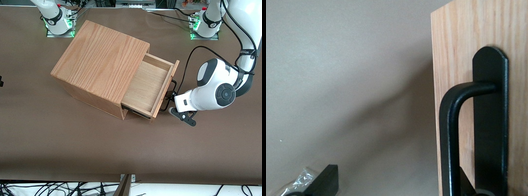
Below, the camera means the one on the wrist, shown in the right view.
Operator: How far would I have to move to get from the spot at (353, 102) to the flat black mounting plate located at (491, 124) in a straight line? In cm, please. Tell me briefly.
Robot: Roughly 25.3 cm.
Operator: How far would I have to move to get from the spot at (482, 0) to the spot at (295, 123) in a straight line? In cm, please. Tell me briefly.
Robot: Roughly 31.4 cm.
Operator: How far would I have to move to get from the spot at (425, 156) to the spot at (355, 80) in a straight line? In cm, please. Tell me briefly.
Robot: Roughly 20.5 cm.
